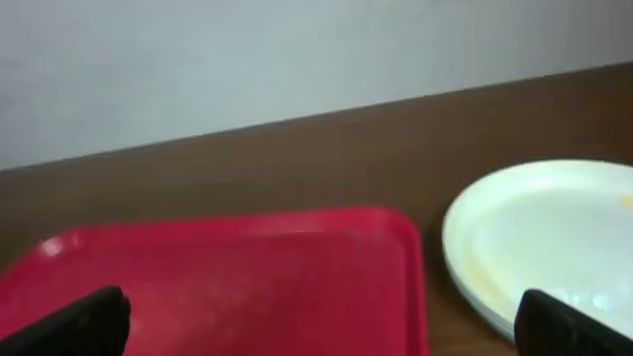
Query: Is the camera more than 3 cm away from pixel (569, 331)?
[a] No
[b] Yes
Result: b
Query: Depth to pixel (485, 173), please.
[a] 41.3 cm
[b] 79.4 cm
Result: a
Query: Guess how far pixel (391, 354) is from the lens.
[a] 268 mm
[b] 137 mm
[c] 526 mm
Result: a
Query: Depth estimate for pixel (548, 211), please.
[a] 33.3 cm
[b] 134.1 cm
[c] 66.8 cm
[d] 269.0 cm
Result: a
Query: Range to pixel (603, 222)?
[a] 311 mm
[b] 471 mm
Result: a
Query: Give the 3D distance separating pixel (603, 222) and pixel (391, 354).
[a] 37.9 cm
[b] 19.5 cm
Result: b
